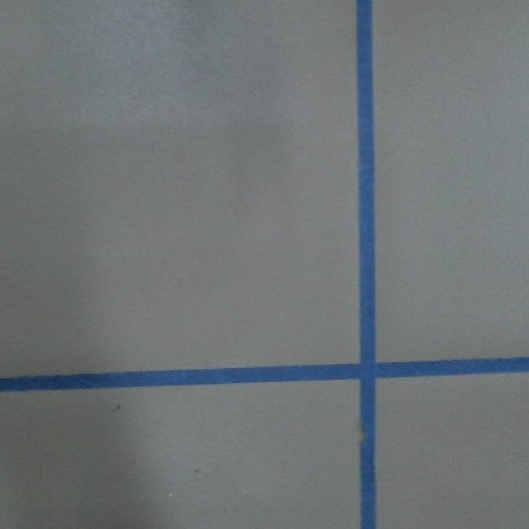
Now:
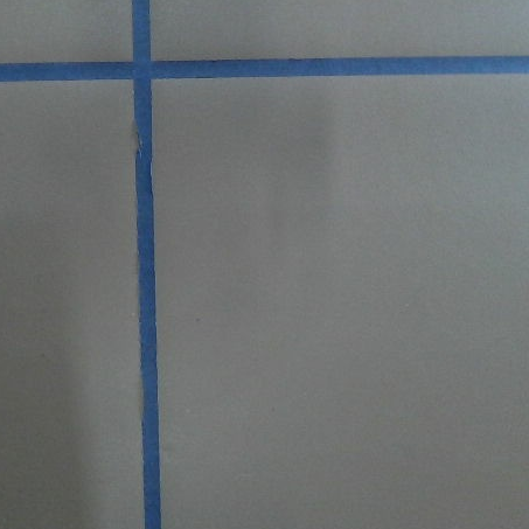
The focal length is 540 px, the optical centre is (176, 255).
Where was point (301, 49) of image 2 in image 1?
[509, 347]
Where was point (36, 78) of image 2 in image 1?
[274, 377]
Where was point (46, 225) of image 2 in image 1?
[279, 508]
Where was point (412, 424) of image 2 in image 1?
out of view
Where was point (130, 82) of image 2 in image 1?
[357, 382]
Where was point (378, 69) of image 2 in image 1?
out of view
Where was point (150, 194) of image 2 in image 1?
[374, 478]
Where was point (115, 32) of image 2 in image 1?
[344, 335]
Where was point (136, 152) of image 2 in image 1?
[362, 441]
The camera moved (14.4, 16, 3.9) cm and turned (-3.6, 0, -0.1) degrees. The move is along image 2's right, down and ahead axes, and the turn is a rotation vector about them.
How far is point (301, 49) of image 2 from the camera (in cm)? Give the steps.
Match in image 1: (509, 347)
Lens distortion: small
With the camera's turn undone = (509, 347) rotated by (3.6, 0, 0.1) degrees = (506, 313)
Disparity in y = 313 - 49 = 264 px
Pixels from centre = 313 - 255 = 58 px
Depth = (focal length * move down - pixels from centre * move ahead) / disparity = (540 * 16 - 58 * 3.9) / 264 = (8640 - 226.2) / 264 = 8413.8 / 264 = 31.9 cm
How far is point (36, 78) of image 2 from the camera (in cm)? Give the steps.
Match in image 1: (274, 377)
Lens distortion: small
With the camera's turn undone = (274, 377) rotated by (3.6, 0, 0.1) degrees = (273, 342)
Disparity in y = 342 - 78 = 264 px
Pixels from centre = 342 - 255 = 87 px
Depth = (focal length * move down - pixels from centre * move ahead) / disparity = (540 * 16 - 87 * 3.9) / 264 = (8640 - 339.3) / 264 = 8300.7 / 264 = 31.4 cm
